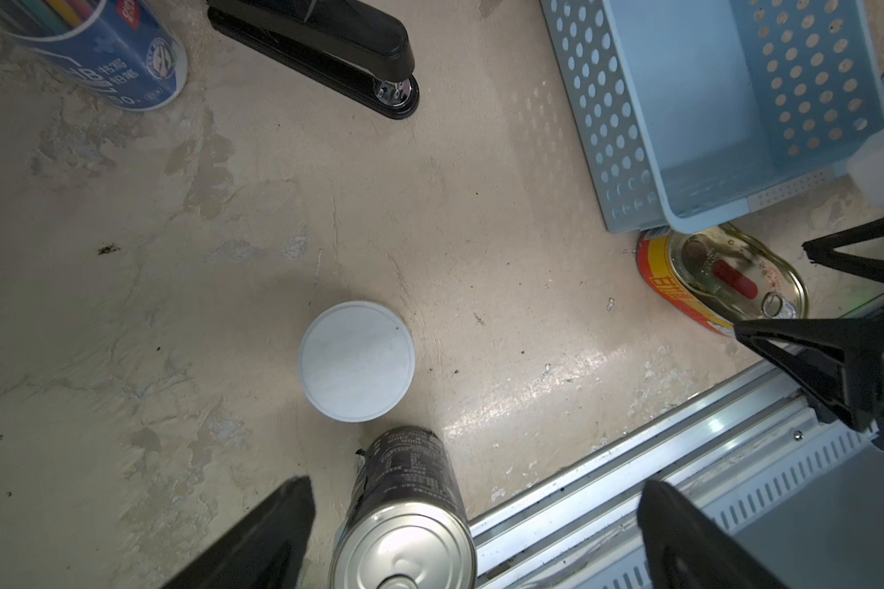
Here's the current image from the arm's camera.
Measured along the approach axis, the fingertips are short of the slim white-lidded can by 98 mm.
